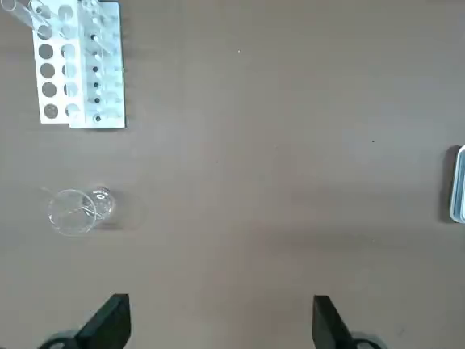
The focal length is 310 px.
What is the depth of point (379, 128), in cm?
59.1
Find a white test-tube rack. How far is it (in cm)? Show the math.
Pixel: (81, 65)
Endpoints: (36, 66), (123, 61)
Apparent size = √((123 − 36)² + (66 − 61)²) = 87 px
Physical size ≈ 14.2 cm
Distance = focal length × physical size / apparent size = 310 × 14.2 / 87 = 50.6 cm
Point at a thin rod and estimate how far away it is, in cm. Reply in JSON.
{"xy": [92, 212], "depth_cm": 59.8}
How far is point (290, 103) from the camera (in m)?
0.583
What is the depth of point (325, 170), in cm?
59.9
